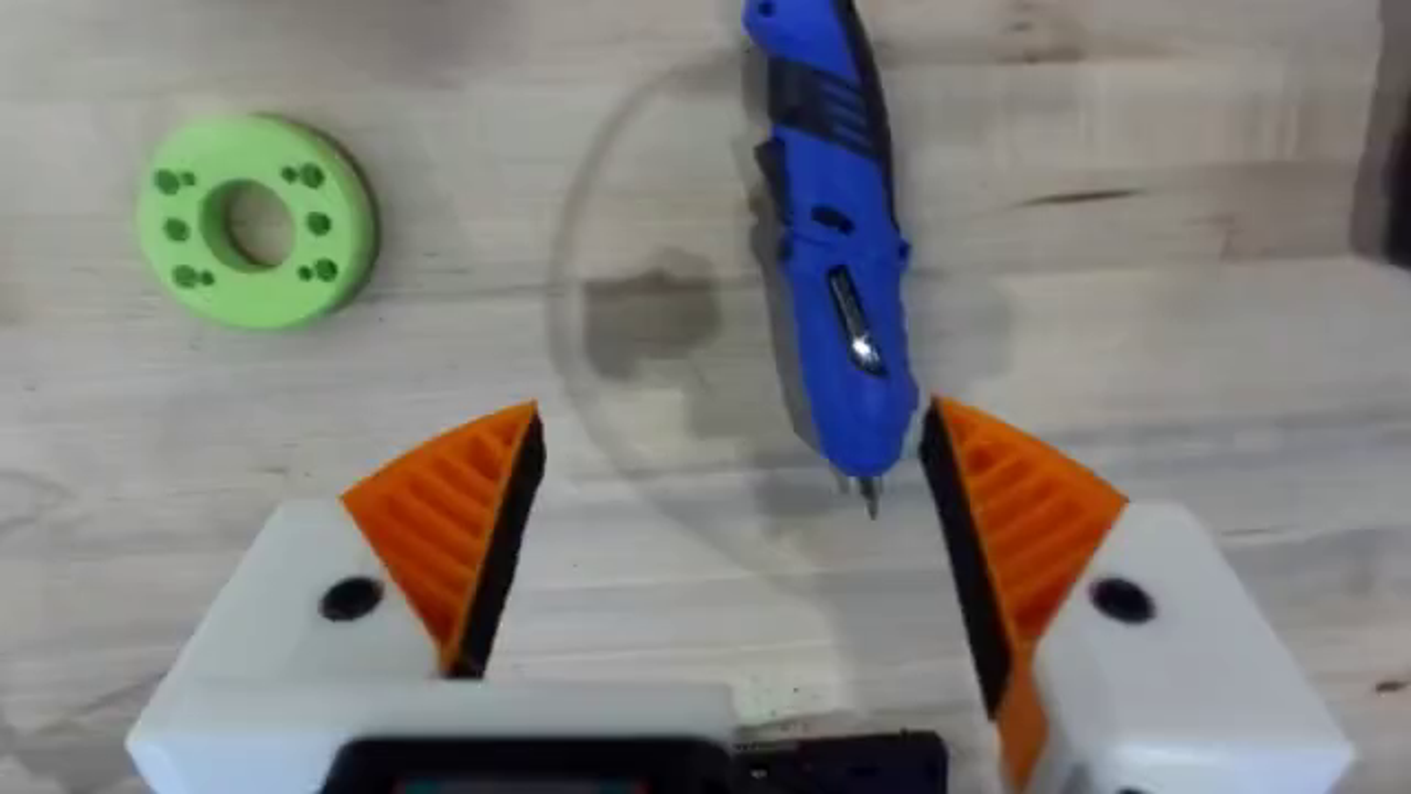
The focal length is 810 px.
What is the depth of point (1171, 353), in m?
0.38
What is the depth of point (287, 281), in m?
0.34
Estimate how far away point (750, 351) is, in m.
0.37
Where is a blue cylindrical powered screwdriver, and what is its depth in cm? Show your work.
Location: (834, 243)
Edge pixels: (779, 263), (907, 242)
Apparent size = √((907 - 779)² + (263 - 242)²) = 130 px
Physical size ≈ 5.3 cm
Depth = focal length · physical size / apparent size = 810 · 5.3 / 130 = 33.0 cm
